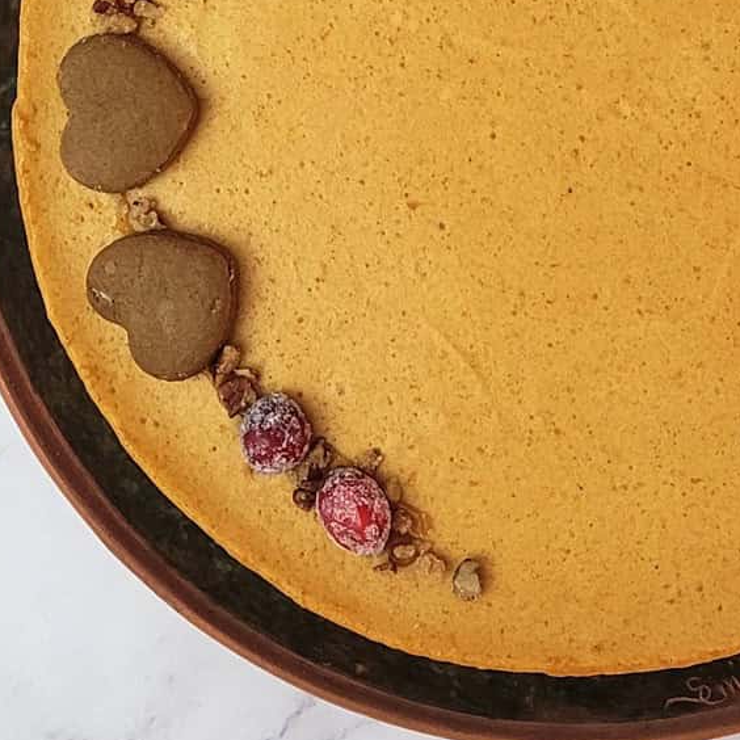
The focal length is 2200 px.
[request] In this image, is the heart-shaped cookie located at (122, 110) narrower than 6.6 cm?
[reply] yes
